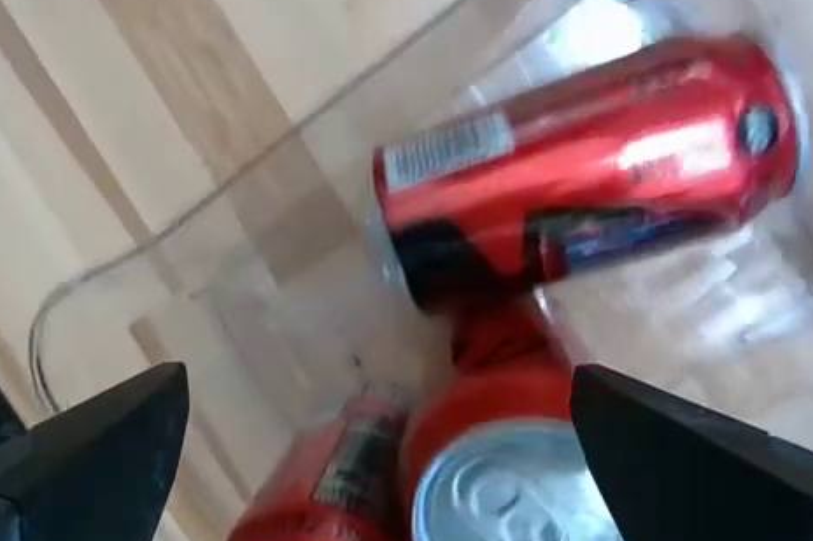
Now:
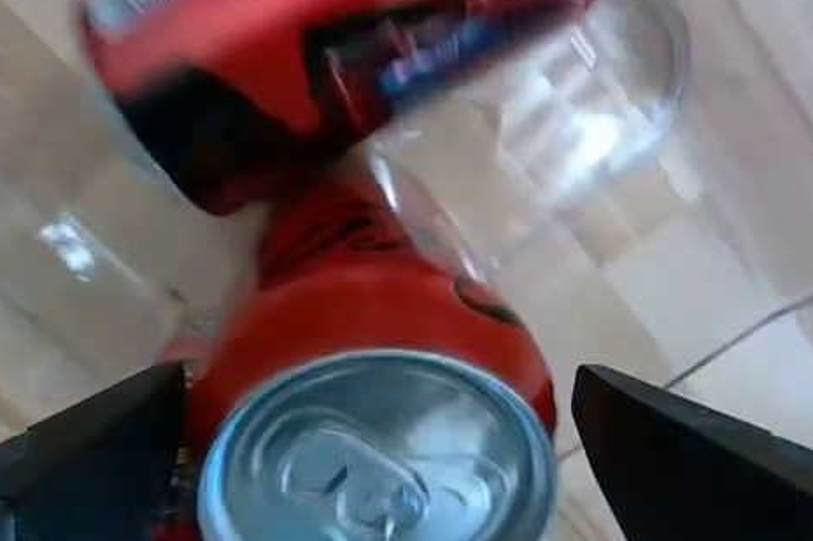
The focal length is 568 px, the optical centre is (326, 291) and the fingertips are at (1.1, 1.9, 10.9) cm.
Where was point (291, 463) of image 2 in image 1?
[476, 491]
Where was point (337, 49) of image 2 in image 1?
[547, 227]
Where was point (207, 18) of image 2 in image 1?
[463, 193]
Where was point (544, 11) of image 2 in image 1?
[702, 229]
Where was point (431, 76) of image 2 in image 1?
[608, 253]
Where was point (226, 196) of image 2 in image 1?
[439, 303]
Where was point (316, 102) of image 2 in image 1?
[522, 257]
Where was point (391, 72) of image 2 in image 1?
[580, 246]
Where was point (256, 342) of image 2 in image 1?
[462, 407]
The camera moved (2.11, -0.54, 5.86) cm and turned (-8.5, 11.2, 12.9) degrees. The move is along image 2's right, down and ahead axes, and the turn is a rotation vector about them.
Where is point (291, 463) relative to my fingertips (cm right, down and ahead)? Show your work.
In image 1: (476, 491)
Lens distortion: small
Without the rotation = (476, 491) rotated by (8.5, -11.2, -12.9) degrees = (388, 372)
Disparity in x = 388 - 291 = 97 px
Pixels from centre = 388 - 326 = 62 px
Depth = (focal length * move right - pixels from centre * move ahead) / disparity = (568 * 2.11 - 62 * 5.86) / 97 = (1198.48 - 363.32) / 97 = 835.16 / 97 = 8.6 cm
Right of the camera = (x - centre x) * depth / focal length = (291 - 326) * 8.6 / 568 = -0.5 cm
Down from the camera = (y - centre y) * depth / focal length = (463 - 291) * 8.6 / 568 = 2.6 cm
Offset = (right, down, depth) - fingertips = (-0.5, 2.6, 8.6) - (1.1, 1.9, 10.9) = (-1.6, 0.7, -2.3) cm
Would closing now pinch that exact spot? yes
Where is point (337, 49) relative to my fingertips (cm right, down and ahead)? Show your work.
In image 1: (547, 227)
Lens distortion: small
Without the rotation = (547, 227) rotated by (8.5, -11.2, -12.9) degrees = (404, 110)
Disparity in x = 404 - 337 = 67 px
Pixels from centre = 404 - 326 = 78 px
Depth = (focal length * move right - pixels from centre * move ahead) / disparity = (568 * 2.11 - 78 * 5.86) / 67 = (1198.48 - 457.08) / 67 = 741.4 / 67 = 11.1 cm
Right of the camera = (x - centre x) * depth / focal length = (337 - 326) * 11.1 / 568 = 0.2 cm
Down from the camera = (y - centre y) * depth / focal length = (49 - 291) * 11.1 / 568 = -4.7 cm
Offset = (right, down, depth) - fingertips = (0.2, -4.7, 11.1) - (1.1, 1.9, 10.9) = (-0.9, -6.6, 0.2) cm
Would closing now pinch that exact spot? no
